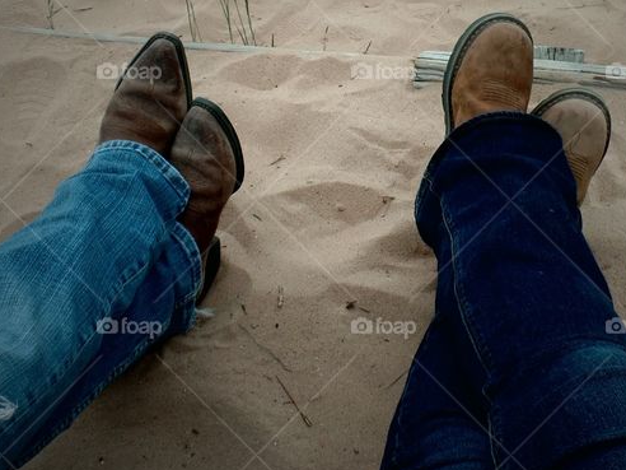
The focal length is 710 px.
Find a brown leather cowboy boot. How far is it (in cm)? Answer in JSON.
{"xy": [206, 167], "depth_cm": 81.8}
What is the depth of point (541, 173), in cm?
70.1
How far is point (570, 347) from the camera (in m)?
0.561
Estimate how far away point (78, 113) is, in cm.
102.3
